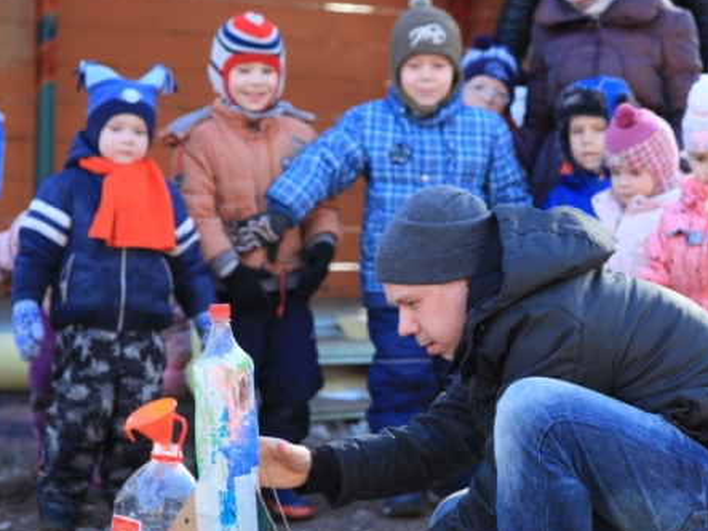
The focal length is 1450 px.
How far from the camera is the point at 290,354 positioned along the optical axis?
5.35 m

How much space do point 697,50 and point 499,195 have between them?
37.1 inches

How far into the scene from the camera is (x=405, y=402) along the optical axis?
524 cm

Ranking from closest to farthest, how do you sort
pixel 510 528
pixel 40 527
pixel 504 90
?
1. pixel 510 528
2. pixel 40 527
3. pixel 504 90

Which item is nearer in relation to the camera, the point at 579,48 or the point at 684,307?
the point at 684,307

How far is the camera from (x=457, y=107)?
17.7 feet

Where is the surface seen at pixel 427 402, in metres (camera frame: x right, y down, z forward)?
(0.27, 0.50, 5.31)

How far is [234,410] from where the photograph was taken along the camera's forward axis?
9.61 feet

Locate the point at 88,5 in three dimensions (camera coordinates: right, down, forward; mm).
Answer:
(-1543, -1513, 8596)

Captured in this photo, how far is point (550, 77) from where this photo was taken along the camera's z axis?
5.49m

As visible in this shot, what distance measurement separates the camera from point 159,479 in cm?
360

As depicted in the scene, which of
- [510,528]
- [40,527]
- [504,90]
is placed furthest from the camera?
[504,90]

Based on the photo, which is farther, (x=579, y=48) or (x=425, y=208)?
(x=579, y=48)

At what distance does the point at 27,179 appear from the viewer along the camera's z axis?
8506 mm

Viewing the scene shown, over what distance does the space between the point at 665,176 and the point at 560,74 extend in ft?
2.54

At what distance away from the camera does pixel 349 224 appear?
9349 mm

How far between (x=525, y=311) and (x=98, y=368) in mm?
2266

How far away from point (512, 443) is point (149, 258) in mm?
2271

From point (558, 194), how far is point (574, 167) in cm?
12

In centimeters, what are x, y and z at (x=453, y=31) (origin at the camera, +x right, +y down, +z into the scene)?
(36, -86, 535)

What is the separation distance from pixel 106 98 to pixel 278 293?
38.3 inches

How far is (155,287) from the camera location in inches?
193

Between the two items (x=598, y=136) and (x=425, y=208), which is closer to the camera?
(x=425, y=208)
